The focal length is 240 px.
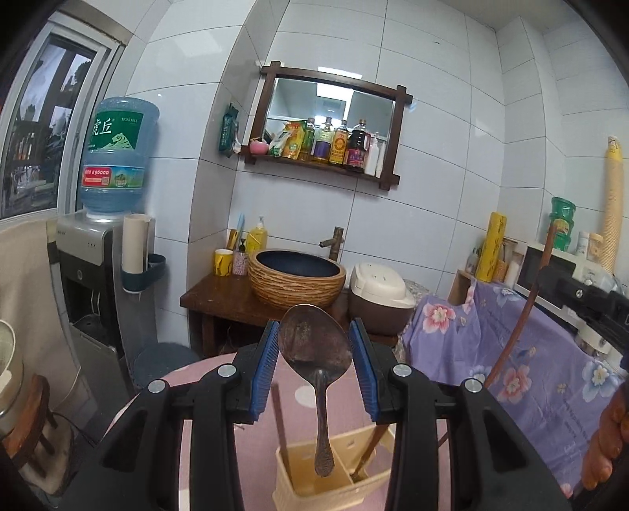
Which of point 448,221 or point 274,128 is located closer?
point 274,128

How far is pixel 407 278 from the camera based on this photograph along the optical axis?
4.069ft

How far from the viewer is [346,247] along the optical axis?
46.96 inches

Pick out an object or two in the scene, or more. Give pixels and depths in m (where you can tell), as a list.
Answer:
- woven basin (297, 279): 0.774 m
- wooden spoon (370, 448): 0.240 m
- purple floral cloth (531, 354)
- dark metal spoon (315, 350): 0.117 m
- wooden stick (281, 425): 0.376 m
- rice cooker (377, 291): 0.733 m

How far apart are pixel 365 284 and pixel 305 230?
0.52m

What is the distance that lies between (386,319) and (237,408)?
749 millimetres

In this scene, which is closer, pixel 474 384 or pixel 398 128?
pixel 474 384

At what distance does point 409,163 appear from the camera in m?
1.08

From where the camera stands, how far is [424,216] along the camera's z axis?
3.780 feet

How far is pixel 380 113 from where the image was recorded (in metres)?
1.02

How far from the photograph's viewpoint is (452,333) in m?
0.76

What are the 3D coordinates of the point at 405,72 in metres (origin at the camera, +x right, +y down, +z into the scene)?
(0.495, -1.044, 0.936)

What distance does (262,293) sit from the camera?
0.83 m

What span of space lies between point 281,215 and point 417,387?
3.728 ft

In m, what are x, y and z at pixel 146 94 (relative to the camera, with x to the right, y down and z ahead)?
(-0.685, -0.690, 0.608)

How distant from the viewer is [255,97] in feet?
3.24

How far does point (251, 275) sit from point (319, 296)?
25.5 centimetres

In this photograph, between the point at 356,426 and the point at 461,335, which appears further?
the point at 461,335
